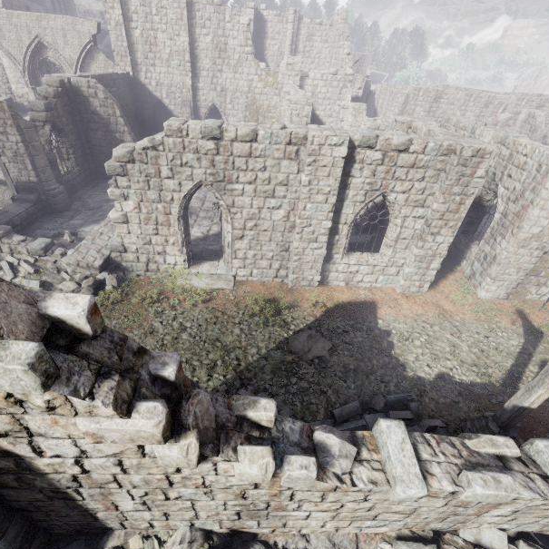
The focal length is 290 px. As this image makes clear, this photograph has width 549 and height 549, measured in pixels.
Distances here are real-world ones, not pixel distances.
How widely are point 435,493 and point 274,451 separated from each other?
200cm

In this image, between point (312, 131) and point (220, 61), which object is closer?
point (312, 131)

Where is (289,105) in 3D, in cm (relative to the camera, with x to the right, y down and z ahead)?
(94, -1043, 1775)

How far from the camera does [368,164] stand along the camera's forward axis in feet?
33.3

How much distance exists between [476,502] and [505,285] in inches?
477

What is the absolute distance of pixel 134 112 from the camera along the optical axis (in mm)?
25842

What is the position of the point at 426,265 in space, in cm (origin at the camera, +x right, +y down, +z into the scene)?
(645, -40, 1239)

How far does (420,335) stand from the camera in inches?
438

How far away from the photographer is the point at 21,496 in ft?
11.6

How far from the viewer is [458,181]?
10.2 m

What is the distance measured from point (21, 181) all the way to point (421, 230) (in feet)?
63.7

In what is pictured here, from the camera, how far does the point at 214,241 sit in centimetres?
1494

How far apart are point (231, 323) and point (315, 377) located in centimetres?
361

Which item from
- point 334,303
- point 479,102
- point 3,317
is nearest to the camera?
point 3,317

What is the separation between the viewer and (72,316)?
2.46 meters

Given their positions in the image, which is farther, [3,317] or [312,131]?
[312,131]

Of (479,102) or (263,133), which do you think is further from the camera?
(479,102)

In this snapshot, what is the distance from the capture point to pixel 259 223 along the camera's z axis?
453 inches

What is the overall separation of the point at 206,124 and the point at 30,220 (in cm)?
1186

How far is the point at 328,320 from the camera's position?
11498 mm

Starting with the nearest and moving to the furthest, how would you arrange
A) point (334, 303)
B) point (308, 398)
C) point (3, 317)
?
point (3, 317), point (308, 398), point (334, 303)

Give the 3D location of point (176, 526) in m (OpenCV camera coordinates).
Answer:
(-1.48, 3.79, 4.42)

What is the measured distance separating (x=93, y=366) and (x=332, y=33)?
39.0 metres
